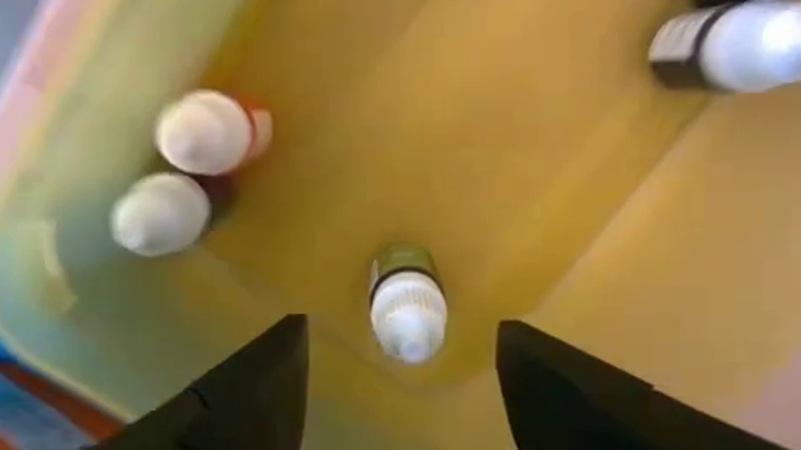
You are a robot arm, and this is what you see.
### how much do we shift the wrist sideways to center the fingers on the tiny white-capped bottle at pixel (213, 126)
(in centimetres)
3.8 cm left

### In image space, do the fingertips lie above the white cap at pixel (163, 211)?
no

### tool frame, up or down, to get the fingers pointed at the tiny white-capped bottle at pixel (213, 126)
up

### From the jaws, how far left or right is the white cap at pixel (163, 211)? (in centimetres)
4.9 cm left

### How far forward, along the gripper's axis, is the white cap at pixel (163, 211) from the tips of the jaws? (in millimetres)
12 mm

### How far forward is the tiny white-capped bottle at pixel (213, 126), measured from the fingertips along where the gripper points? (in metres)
0.017 m

